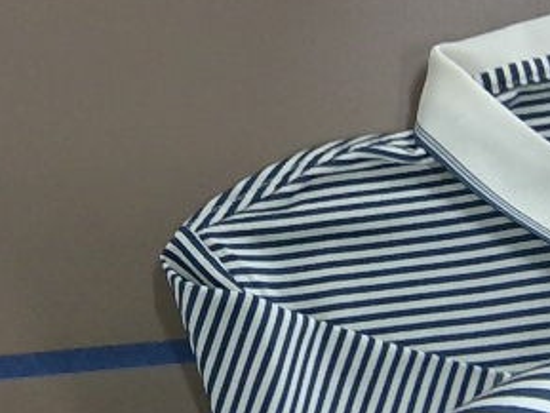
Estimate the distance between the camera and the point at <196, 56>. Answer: Estimated at 41.5cm.
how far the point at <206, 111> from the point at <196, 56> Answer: Just about 2.8cm.
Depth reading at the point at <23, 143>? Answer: Estimated at 40.0cm.
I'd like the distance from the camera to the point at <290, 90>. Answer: It's 41.6cm away.
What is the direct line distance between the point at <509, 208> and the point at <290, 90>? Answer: Around 11.2cm, point to point.
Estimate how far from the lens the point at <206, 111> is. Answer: I'd say 41.0cm.
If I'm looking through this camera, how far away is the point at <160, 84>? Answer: 41.1cm or so.
